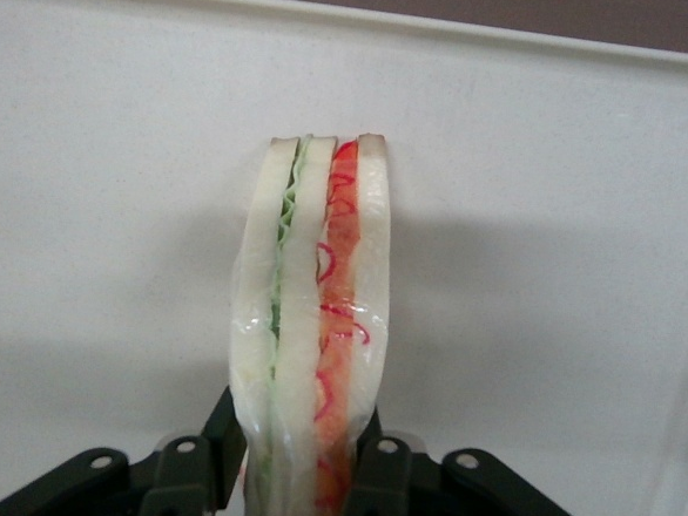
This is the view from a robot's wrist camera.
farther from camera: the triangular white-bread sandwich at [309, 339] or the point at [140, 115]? The point at [140, 115]
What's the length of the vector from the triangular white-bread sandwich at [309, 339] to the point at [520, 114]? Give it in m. 0.135 m
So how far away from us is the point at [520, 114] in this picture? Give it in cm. 19.3 cm
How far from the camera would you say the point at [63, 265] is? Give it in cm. 19.6 cm
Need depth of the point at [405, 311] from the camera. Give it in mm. 210 mm
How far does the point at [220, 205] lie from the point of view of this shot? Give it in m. 0.194 m
